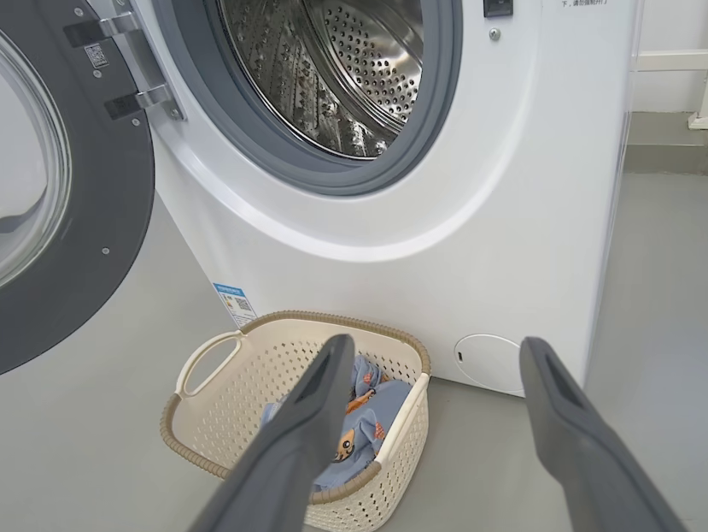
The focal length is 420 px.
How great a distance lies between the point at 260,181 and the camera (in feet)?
1.751

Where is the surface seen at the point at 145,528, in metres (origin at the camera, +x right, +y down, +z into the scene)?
(-0.250, 0.316, 0.531)

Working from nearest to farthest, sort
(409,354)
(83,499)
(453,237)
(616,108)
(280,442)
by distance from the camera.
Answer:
(280,442) < (616,108) < (453,237) < (409,354) < (83,499)

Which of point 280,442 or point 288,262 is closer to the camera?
point 280,442

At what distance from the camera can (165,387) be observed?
73.3cm

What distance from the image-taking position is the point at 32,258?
46.1 centimetres

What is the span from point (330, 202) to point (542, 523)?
0.412m

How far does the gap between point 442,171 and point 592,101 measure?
0.482 ft

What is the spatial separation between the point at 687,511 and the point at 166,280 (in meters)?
1.039

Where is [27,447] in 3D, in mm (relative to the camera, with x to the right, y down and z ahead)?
(-504, 282, 706)

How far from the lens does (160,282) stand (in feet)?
3.413

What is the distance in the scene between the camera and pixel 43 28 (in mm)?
416

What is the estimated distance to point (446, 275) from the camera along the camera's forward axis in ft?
1.459

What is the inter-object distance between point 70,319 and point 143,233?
0.119 meters

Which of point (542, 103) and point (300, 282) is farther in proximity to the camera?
point (300, 282)

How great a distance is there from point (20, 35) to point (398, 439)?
0.490 meters

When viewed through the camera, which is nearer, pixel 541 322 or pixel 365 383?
pixel 541 322

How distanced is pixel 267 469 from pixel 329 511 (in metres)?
0.351

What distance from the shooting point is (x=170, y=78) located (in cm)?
49.6

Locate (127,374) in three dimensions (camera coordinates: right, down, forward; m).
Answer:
(-0.392, 0.190, 0.790)

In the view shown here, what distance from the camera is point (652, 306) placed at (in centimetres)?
57.8

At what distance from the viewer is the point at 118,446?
2.156ft

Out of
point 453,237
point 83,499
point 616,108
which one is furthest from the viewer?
point 83,499
